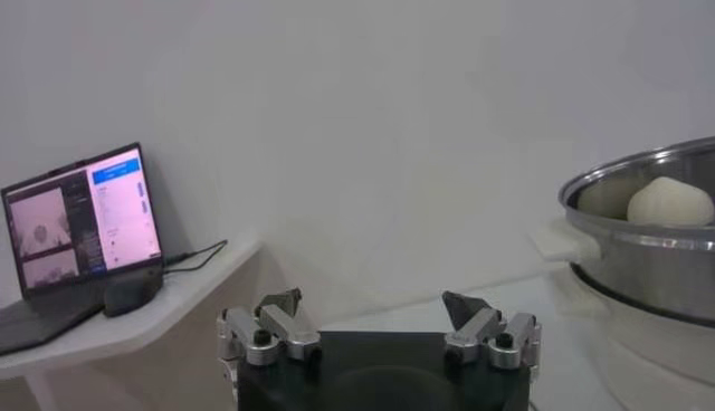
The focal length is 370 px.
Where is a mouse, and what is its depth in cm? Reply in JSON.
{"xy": [132, 288], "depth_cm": 50.5}
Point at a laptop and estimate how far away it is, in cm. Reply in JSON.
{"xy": [78, 210], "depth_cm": 74.5}
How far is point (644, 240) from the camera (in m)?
0.273
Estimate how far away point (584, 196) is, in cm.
41.4
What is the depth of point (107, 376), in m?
0.879
